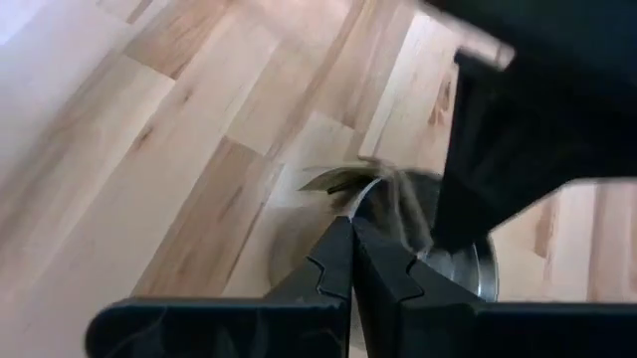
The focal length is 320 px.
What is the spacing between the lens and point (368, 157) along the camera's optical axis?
24.0 centimetres

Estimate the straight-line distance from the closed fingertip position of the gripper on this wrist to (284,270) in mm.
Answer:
103

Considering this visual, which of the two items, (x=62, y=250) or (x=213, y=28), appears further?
(x=213, y=28)

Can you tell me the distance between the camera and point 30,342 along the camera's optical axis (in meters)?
0.156

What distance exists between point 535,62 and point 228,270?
6.94 inches

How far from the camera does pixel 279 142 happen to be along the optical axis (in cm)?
22.3

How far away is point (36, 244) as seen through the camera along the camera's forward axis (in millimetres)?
168

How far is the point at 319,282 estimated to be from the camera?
0.064 m

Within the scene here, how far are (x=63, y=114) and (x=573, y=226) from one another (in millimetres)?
394

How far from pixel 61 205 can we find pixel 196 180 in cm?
7.1

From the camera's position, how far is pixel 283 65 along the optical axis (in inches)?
9.52

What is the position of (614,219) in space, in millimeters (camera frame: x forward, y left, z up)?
(298, -274, -34)

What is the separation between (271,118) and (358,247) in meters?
0.159

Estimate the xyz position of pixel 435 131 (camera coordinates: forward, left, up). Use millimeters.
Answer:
(266, -95, 42)

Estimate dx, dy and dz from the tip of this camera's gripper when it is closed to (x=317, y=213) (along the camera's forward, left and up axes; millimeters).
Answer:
(107, 13, -2)

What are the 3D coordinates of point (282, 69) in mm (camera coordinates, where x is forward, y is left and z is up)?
(241, 29, 85)

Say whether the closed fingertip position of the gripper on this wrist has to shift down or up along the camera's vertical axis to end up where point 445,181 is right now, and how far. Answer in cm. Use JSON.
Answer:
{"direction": "up", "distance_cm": 1.9}

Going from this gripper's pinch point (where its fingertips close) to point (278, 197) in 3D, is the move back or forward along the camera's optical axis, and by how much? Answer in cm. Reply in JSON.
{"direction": "forward", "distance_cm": 10.3}

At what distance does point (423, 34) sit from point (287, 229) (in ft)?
0.726

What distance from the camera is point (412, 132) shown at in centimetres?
25.9

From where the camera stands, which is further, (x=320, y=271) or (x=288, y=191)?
(x=288, y=191)

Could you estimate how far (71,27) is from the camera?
20.3 centimetres

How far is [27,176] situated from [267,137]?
0.135 metres

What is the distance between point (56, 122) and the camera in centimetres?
18.6

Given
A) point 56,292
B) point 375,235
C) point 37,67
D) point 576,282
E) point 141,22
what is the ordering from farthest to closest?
point 576,282
point 141,22
point 37,67
point 56,292
point 375,235

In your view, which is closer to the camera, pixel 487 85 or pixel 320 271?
pixel 320 271

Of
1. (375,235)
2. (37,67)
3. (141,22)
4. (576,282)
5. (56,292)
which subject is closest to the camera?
(375,235)
